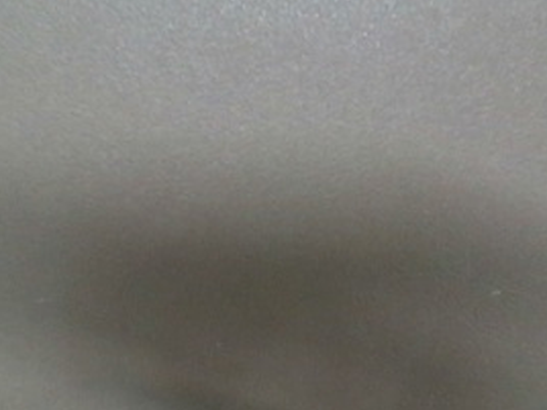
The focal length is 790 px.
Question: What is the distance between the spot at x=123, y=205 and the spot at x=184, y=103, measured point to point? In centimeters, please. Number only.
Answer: 2.2

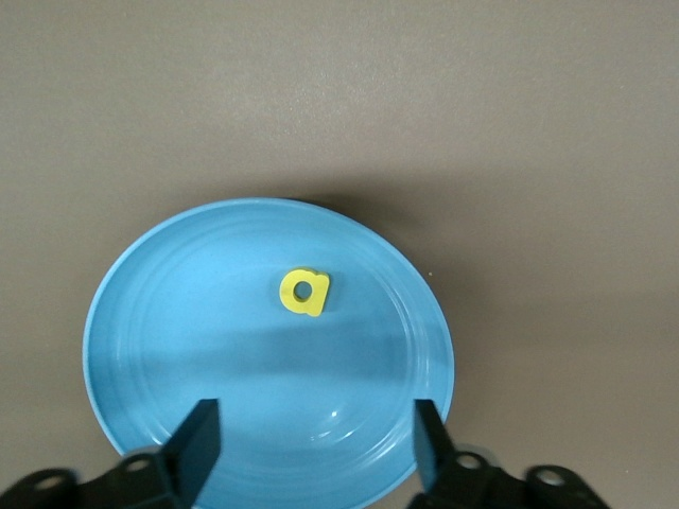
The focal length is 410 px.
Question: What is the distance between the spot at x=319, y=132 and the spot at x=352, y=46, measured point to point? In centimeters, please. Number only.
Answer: 4.4

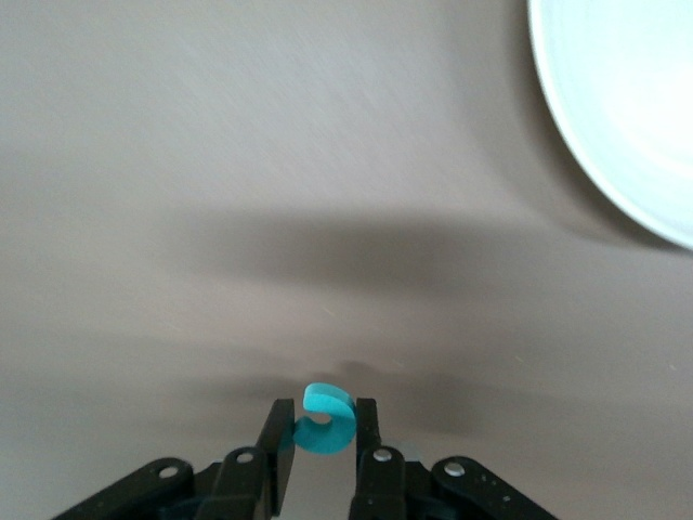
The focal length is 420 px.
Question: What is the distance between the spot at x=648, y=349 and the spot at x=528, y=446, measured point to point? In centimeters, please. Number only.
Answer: 7.1

